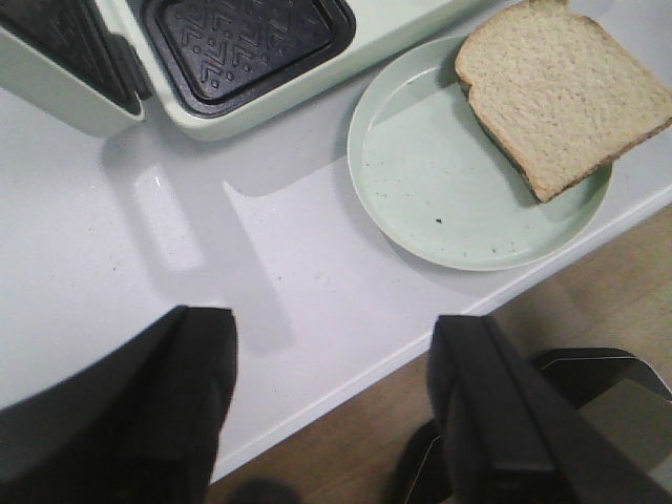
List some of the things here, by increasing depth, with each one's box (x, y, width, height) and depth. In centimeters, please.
1. black office chair: [394, 316, 278, 188], 7.9 cm
2. white sandwich maker: [0, 0, 484, 140], 36.5 cm
3. bread slice: [456, 0, 216, 202], 36.9 cm
4. light green plate: [348, 37, 263, 233], 38.6 cm

